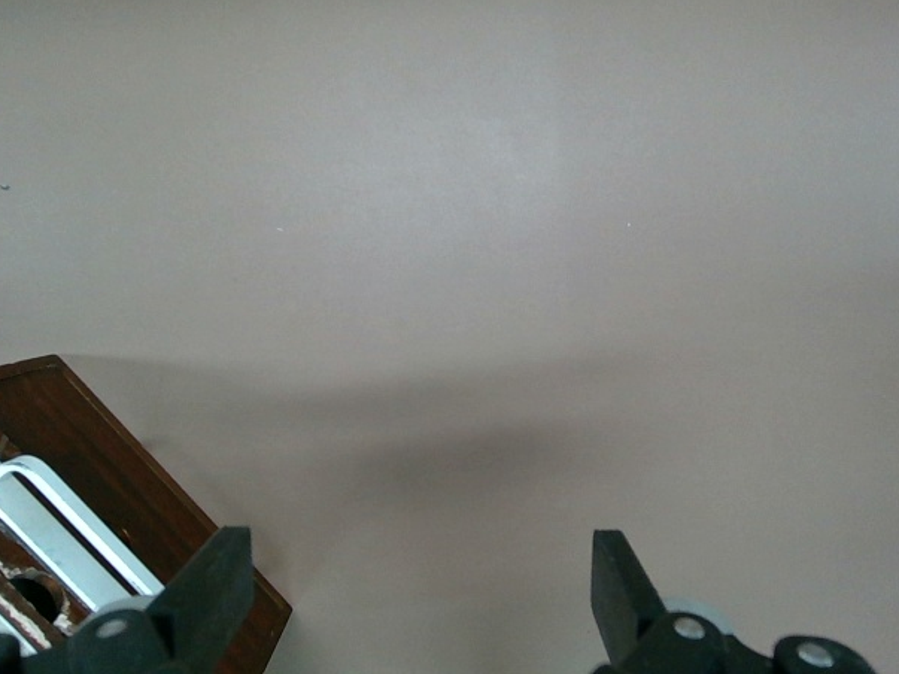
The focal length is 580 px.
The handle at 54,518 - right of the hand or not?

no

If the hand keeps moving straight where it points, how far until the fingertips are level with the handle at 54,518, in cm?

24.1 cm

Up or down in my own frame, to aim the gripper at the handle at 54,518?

down

